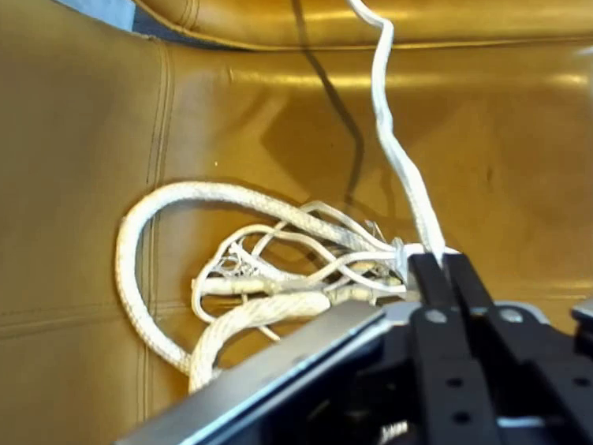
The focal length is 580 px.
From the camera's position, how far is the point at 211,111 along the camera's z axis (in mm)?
486

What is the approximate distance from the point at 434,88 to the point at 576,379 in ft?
1.414

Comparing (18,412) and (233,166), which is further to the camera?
(233,166)

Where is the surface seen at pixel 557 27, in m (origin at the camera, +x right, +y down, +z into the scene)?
(0.226, -0.169, 0.488)

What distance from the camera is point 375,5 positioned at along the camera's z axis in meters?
0.492

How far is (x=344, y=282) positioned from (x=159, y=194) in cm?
16.3

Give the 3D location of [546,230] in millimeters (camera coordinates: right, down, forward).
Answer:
(218, 7, 489)

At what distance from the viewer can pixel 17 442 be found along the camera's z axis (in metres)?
0.349

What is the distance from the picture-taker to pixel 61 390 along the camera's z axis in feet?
1.269

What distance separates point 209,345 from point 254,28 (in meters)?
0.262

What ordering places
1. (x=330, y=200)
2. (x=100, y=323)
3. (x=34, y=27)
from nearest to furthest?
(x=34, y=27)
(x=100, y=323)
(x=330, y=200)

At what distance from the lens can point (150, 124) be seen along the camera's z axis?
0.459m

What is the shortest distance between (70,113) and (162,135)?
0.102m

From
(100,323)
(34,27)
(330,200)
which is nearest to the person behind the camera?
(34,27)

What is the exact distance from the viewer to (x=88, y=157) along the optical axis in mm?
398

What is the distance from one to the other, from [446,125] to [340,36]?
0.390ft

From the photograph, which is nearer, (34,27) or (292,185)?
(34,27)

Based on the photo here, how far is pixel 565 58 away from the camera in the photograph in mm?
490

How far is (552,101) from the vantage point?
49.0 cm

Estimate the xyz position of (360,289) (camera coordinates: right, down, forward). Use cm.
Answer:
(5.3, 5.5, 46.9)

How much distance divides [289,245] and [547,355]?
0.387 meters

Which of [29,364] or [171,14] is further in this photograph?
[171,14]

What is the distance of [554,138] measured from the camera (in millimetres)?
491
